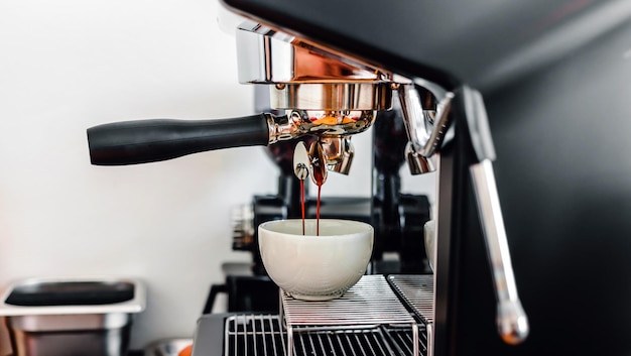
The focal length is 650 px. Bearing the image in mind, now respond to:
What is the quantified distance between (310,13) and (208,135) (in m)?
0.18

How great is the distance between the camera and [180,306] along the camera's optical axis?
34.6 inches

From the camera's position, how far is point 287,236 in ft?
1.72

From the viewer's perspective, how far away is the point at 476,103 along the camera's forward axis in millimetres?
344

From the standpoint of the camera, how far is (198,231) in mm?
870

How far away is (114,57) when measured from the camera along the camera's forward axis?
83 centimetres

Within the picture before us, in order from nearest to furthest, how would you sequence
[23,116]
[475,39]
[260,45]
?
[475,39] → [260,45] → [23,116]

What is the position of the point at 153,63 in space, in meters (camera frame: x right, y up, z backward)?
(-0.21, 0.15, -0.84)

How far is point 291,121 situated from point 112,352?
1.25ft

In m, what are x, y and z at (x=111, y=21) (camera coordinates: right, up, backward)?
(-0.26, 0.20, -0.83)

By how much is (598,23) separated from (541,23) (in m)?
0.04

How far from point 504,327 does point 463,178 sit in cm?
9

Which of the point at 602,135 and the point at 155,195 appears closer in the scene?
the point at 602,135

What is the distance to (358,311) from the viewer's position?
0.50m

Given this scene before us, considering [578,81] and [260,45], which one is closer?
[578,81]

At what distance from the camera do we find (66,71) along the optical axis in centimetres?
83

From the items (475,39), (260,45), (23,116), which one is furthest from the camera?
(23,116)

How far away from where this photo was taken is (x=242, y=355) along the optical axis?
510 mm

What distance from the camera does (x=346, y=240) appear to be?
525 millimetres

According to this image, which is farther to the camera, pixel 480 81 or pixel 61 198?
pixel 61 198

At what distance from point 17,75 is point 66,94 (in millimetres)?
62

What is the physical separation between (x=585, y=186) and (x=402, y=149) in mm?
365

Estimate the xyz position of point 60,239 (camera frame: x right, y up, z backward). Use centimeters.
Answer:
(-33, -8, -85)
